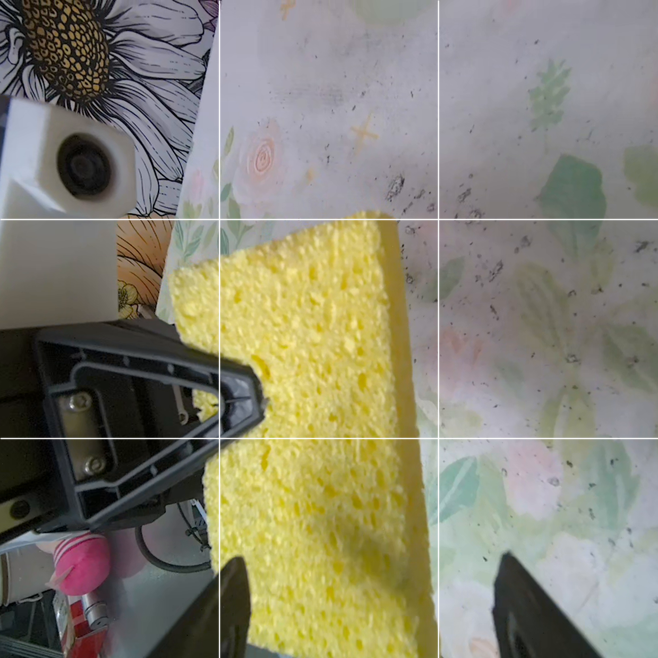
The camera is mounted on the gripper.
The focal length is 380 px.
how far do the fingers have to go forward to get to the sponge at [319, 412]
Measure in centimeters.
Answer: About 3.1 cm along the axis.
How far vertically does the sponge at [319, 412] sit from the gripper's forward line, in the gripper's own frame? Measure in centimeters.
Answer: Just 2.5 cm up.
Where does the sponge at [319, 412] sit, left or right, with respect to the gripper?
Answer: I'm going with left.
